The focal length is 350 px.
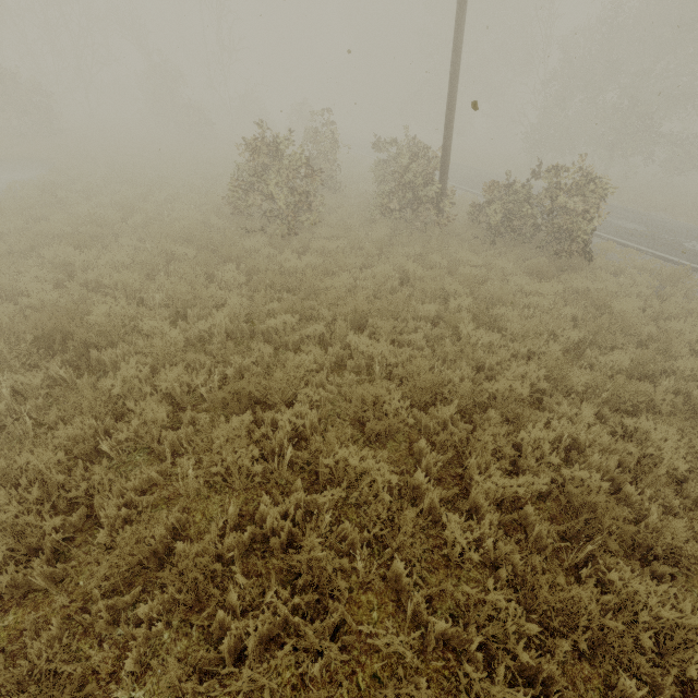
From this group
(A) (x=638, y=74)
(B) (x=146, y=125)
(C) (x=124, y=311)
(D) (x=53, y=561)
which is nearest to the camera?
(D) (x=53, y=561)

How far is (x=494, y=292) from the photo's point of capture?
805cm

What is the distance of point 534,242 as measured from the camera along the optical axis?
11.6 m

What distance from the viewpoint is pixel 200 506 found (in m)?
3.86

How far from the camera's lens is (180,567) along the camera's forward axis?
9.51 feet

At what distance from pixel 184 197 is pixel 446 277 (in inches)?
376

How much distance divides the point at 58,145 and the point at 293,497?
2396 centimetres

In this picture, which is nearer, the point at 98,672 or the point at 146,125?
the point at 98,672

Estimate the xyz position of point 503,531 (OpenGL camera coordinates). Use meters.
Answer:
(1.73, -2.05, -3.92)

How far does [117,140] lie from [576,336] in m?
27.2

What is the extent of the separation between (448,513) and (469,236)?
10.1 meters

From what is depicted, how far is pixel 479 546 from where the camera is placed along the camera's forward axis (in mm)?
3713

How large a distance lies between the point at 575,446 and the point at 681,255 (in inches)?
467

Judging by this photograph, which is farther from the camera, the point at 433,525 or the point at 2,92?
the point at 2,92

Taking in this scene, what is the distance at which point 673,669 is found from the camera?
2875 mm

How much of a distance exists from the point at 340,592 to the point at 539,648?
67.5 inches

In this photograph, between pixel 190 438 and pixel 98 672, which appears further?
pixel 190 438

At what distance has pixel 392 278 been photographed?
28.6 ft

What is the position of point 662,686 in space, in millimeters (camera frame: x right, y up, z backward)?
(2565, -2762, -2855)

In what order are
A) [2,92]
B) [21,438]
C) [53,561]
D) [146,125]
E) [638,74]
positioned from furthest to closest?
[146,125]
[638,74]
[2,92]
[21,438]
[53,561]

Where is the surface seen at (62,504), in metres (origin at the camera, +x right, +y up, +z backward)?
(-3.01, -1.63, -3.67)
